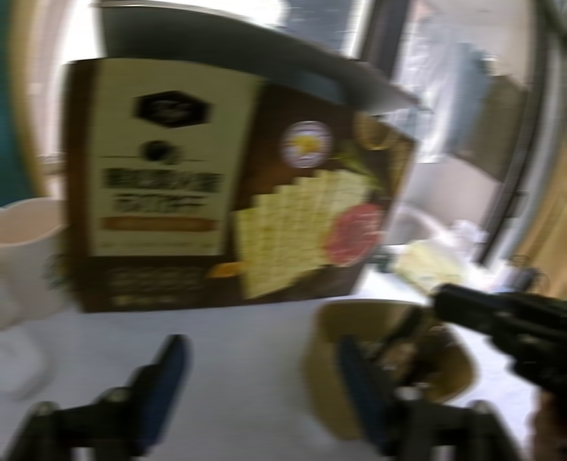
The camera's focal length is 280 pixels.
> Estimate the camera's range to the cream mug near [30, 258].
roughly 5.8 inches
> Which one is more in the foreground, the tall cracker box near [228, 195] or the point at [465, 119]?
the tall cracker box near [228, 195]
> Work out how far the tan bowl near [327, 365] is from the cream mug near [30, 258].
roughly 9.5 inches
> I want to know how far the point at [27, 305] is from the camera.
roughly 6.1 inches
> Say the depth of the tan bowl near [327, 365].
roughly 6.7 inches
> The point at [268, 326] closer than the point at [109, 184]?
no
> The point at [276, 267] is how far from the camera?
roughly 10.5 inches
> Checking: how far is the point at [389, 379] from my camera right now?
roughly 3.2 inches
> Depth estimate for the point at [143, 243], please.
roughly 7.7 inches
